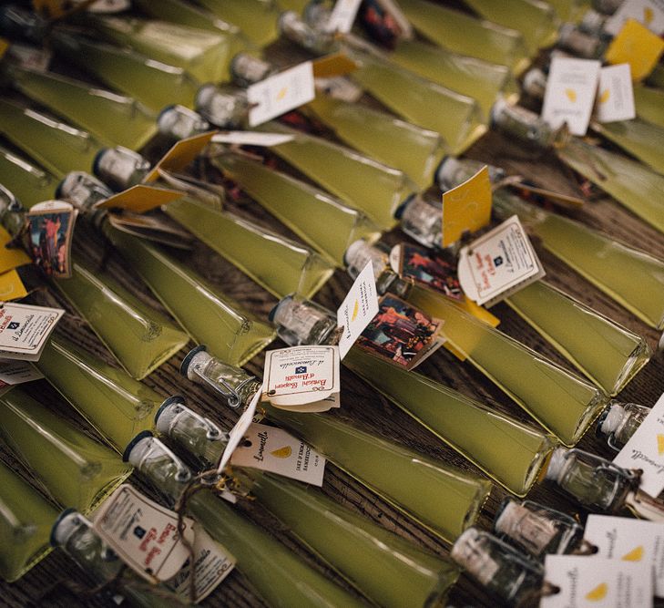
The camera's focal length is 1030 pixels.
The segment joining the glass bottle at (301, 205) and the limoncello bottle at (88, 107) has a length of 19 cm.
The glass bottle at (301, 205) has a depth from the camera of 72 cm.
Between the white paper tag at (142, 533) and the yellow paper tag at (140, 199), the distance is 21 cm.
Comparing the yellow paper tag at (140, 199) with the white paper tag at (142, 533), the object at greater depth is the yellow paper tag.
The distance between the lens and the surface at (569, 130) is 74 cm.
